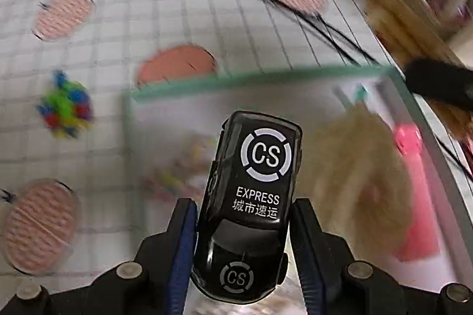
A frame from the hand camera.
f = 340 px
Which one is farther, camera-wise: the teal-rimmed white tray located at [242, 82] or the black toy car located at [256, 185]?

the teal-rimmed white tray

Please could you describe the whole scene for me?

A gripper's dark fingers are in the foreground, with a toy vehicle between them above a shallow tray. The tray holds a few blurry items, including a tan one and a pink one, and it rests on a patterned cloth with round reddish designs. A small multicoloured object lies on the cloth to the left.

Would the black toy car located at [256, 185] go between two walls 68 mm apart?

yes

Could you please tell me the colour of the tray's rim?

Pale teal green

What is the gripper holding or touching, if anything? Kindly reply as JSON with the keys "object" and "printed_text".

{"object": "black toy car", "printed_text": "CS EXPRESS 城市速运"}

